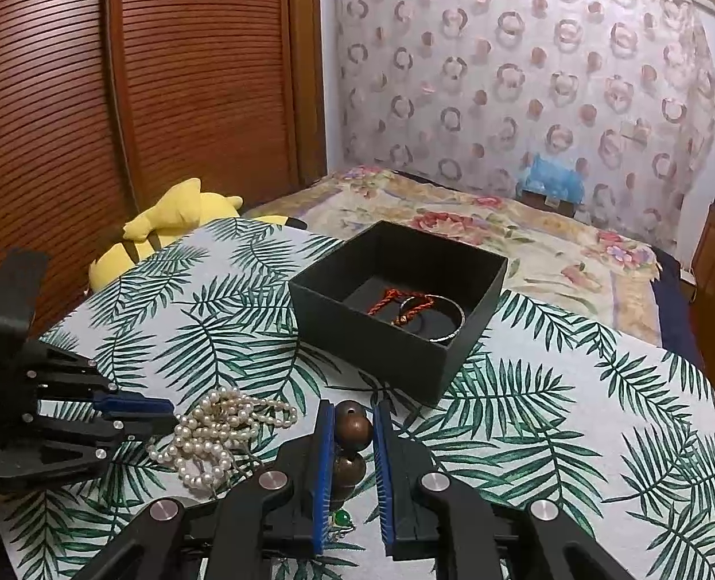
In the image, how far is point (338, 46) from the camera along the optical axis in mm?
1937

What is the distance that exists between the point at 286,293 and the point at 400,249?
11.9 centimetres

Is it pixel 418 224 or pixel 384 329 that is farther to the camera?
pixel 418 224

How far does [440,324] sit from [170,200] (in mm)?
676

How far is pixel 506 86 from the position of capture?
5.267 ft

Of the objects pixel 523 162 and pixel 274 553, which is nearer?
pixel 274 553

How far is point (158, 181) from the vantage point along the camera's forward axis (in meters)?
0.90

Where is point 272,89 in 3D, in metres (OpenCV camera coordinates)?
(-0.316, -0.778, 1.172)

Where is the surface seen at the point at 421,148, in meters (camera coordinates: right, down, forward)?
(0.394, -0.885, 2.057)

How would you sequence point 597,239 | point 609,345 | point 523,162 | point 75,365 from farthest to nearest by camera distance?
point 523,162 > point 597,239 > point 609,345 > point 75,365

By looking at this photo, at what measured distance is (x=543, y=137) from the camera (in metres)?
1.65

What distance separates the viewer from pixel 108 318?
0.33 metres

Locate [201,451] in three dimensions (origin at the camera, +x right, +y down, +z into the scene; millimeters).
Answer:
(-103, 103, 197)

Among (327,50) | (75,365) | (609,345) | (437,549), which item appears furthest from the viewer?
(327,50)

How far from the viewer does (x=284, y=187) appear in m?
1.41

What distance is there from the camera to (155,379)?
0.26m

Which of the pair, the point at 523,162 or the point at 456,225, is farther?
the point at 523,162

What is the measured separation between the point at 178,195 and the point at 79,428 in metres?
0.68

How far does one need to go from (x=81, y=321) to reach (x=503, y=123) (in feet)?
6.75

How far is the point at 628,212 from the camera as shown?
150.5cm

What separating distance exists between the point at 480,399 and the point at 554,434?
0.06m

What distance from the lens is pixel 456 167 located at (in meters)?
2.00

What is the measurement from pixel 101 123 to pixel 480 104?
1.82m
